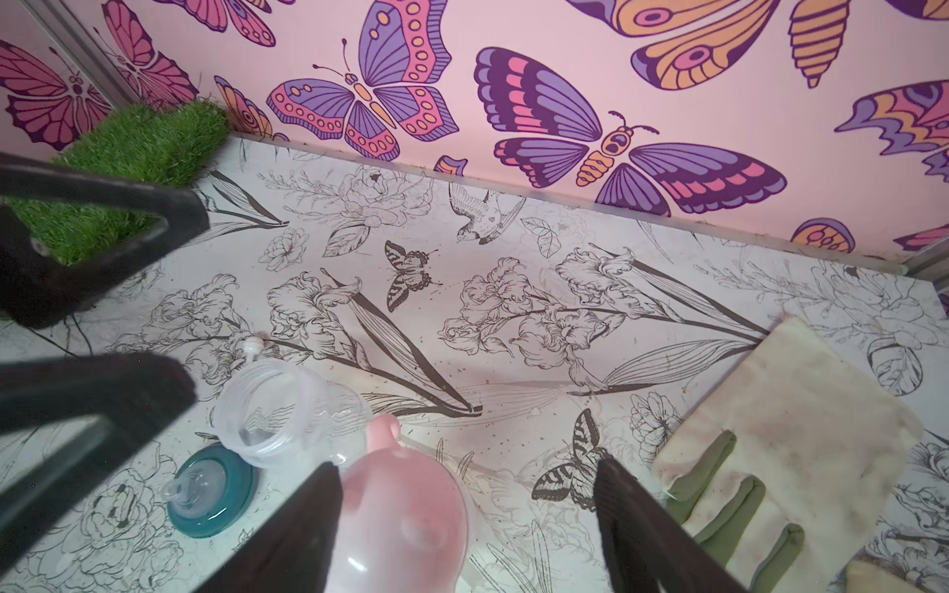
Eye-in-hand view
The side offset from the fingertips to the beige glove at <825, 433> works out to thirteen inches right.
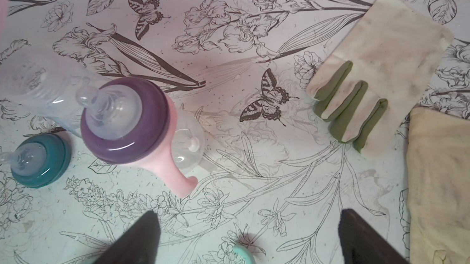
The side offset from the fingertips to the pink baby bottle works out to three inches left.
